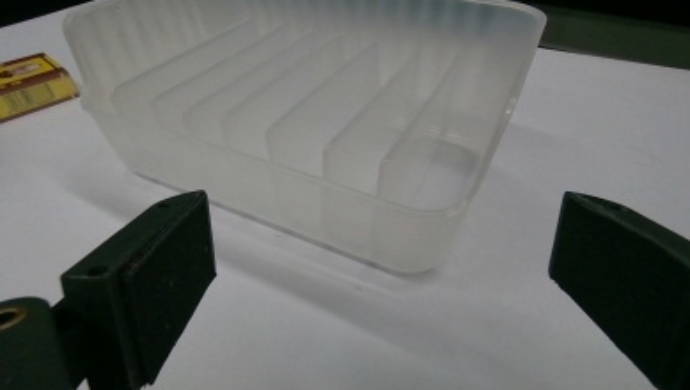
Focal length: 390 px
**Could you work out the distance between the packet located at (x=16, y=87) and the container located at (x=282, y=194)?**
26.3 cm

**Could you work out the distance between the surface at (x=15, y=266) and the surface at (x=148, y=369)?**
18.7 cm

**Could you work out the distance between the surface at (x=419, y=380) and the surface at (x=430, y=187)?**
11.4 cm

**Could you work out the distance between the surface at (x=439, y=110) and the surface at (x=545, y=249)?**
9.9 cm

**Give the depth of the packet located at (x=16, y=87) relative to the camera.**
About 29.3 cm.

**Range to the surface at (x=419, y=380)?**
Close to 15.4 cm.

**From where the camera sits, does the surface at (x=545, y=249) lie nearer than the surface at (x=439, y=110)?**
Yes.

